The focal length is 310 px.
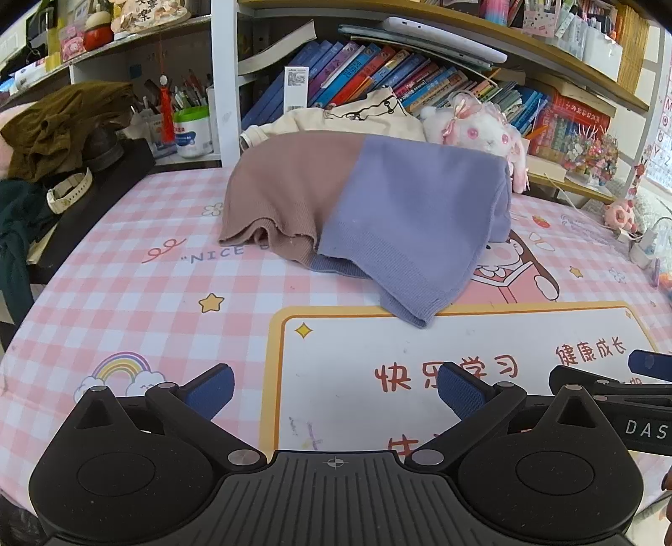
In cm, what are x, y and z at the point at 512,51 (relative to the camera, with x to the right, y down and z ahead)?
(37.1, -50.6, 44.0)

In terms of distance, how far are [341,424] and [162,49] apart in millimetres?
940

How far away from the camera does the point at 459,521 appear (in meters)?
0.040

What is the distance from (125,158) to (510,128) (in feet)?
2.271

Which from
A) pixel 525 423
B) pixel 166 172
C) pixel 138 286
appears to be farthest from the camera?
pixel 166 172

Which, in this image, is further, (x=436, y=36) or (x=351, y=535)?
(x=436, y=36)

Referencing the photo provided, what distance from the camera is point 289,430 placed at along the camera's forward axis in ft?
0.679

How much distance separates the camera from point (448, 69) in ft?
1.518

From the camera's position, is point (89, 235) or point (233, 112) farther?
point (233, 112)

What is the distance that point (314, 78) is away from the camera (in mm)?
496

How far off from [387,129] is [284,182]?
0.243m

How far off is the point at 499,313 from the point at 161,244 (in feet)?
1.340

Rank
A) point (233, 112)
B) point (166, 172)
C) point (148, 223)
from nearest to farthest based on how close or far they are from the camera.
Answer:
point (148, 223)
point (233, 112)
point (166, 172)

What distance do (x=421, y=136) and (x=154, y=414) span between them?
1.763 feet

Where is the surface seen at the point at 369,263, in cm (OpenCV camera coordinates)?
(3.1, -2.6, 30.4)

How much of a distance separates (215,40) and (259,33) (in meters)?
0.258

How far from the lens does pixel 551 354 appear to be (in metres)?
0.263

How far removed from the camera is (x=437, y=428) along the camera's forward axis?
0.212m

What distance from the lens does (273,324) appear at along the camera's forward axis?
27.7 cm

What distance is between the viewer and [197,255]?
0.342m

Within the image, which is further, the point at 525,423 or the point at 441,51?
the point at 441,51

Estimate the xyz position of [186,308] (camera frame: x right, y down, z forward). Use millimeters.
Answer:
(-147, 17, 282)

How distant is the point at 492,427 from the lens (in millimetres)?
69
